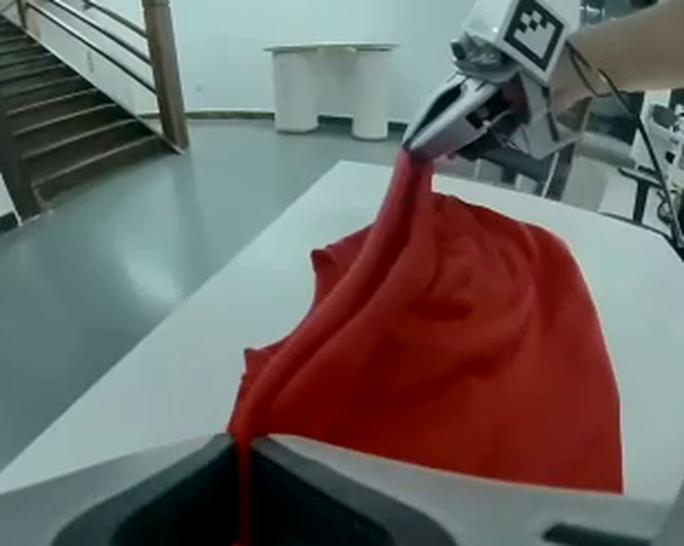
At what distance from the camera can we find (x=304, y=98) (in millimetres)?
2791

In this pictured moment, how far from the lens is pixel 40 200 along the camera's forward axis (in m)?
1.41

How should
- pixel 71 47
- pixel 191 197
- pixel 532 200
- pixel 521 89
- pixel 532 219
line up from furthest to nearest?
pixel 71 47 → pixel 191 197 → pixel 532 200 → pixel 532 219 → pixel 521 89

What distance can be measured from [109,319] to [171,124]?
80.33 inches

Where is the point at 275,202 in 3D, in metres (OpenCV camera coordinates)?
(-0.332, -0.370, 1.686)

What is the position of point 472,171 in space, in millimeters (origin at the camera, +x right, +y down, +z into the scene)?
(1056, -792, 2664)

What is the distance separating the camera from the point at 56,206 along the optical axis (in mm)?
1495

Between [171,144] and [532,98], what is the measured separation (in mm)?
2750

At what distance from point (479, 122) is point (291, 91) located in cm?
286.2

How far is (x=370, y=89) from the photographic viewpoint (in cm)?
254.0

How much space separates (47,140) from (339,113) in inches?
100.87

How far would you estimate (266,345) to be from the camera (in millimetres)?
246

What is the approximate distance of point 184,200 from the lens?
5.406ft

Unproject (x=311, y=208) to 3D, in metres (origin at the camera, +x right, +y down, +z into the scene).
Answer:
(-0.040, -0.087, 0.450)

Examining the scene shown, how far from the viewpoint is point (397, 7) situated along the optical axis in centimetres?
251.6

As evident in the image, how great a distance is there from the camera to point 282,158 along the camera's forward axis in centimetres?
229.6

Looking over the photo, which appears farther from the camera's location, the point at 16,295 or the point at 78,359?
the point at 16,295

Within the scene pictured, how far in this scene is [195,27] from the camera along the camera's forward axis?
9.751ft

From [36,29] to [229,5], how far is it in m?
2.20

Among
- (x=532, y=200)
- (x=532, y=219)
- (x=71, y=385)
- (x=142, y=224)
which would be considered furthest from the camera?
(x=142, y=224)

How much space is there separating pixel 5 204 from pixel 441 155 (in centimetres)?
208.3

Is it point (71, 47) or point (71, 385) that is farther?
point (71, 47)

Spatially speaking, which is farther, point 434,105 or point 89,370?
point 89,370
